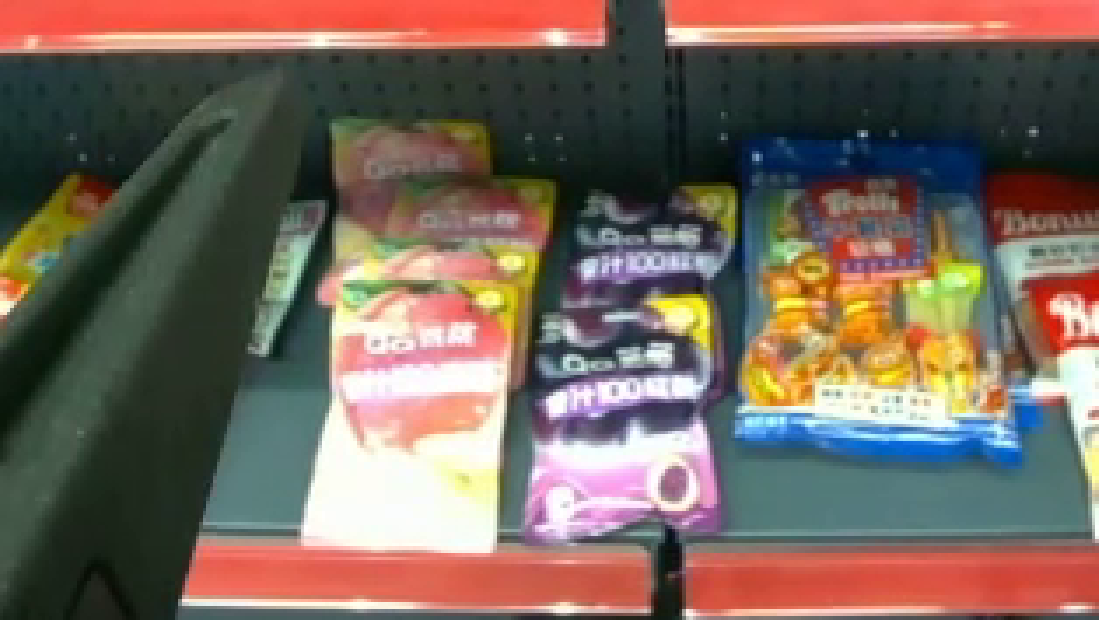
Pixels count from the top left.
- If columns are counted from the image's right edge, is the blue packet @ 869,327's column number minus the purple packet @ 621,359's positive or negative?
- negative
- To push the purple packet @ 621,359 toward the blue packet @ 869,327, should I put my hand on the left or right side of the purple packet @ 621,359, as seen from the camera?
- left
